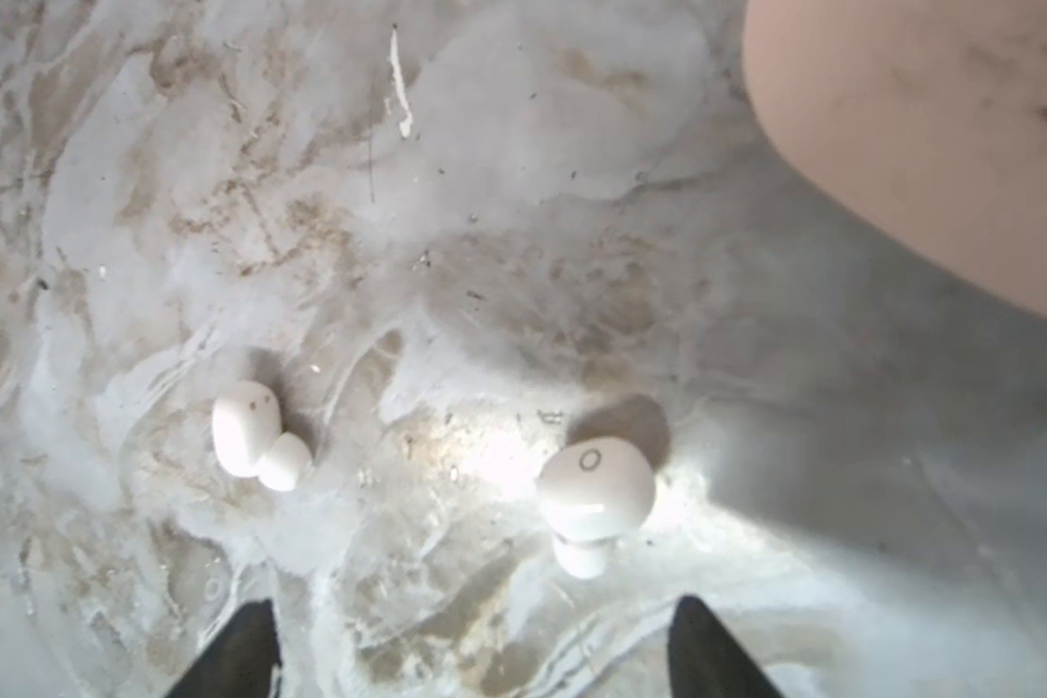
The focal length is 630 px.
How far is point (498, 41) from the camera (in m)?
0.11
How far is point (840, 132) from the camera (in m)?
0.07
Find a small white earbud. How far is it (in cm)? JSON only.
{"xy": [245, 414], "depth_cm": 14.6}
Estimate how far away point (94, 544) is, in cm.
21.1
